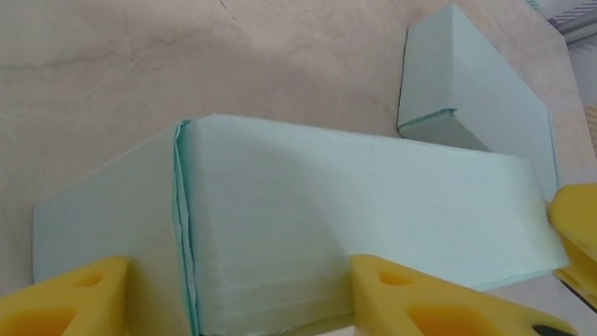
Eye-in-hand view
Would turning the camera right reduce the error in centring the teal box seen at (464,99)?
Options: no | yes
yes
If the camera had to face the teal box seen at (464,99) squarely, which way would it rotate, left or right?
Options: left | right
right
